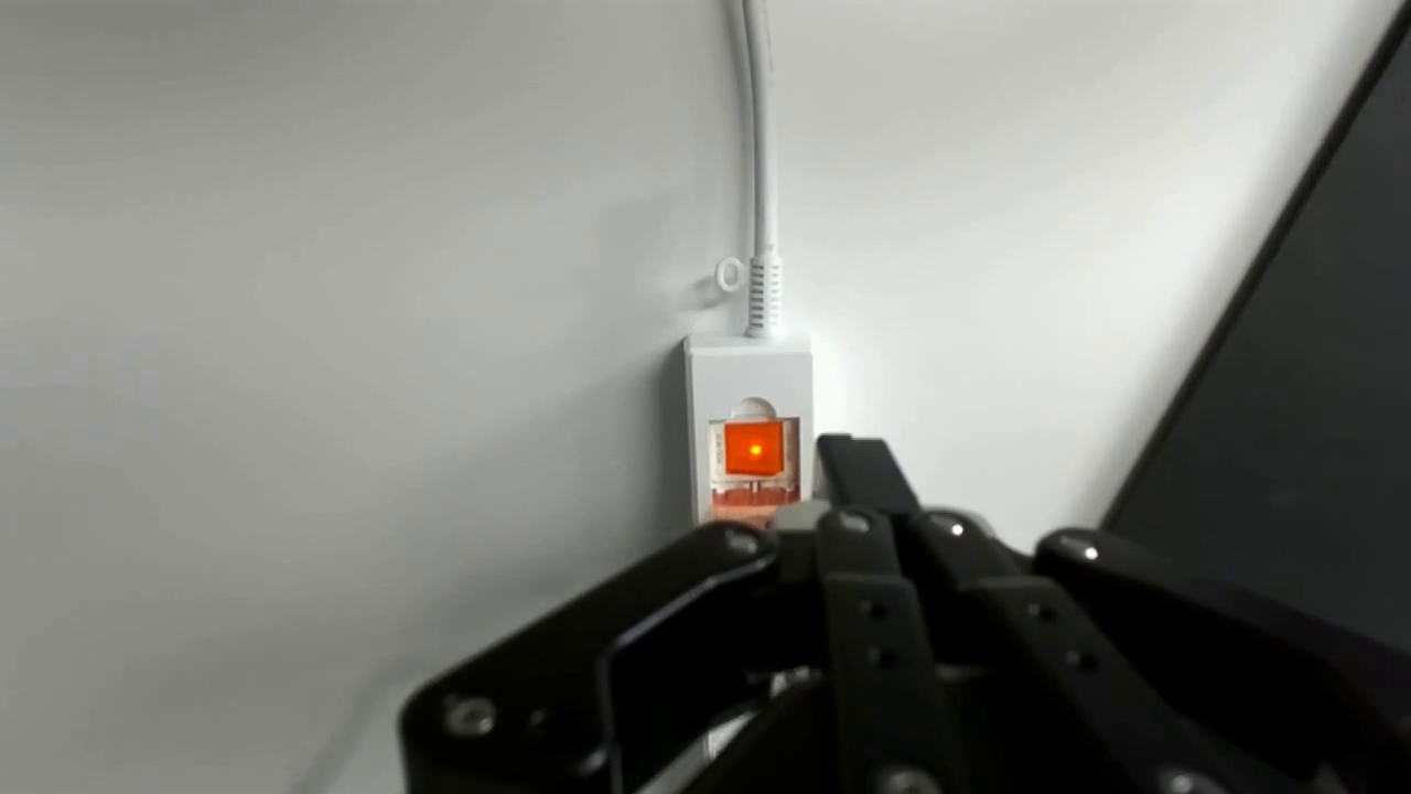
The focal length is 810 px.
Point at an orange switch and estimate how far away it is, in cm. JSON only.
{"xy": [752, 437], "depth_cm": 30.6}
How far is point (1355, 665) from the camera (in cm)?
9.6
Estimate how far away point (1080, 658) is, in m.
0.090
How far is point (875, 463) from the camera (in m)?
0.153
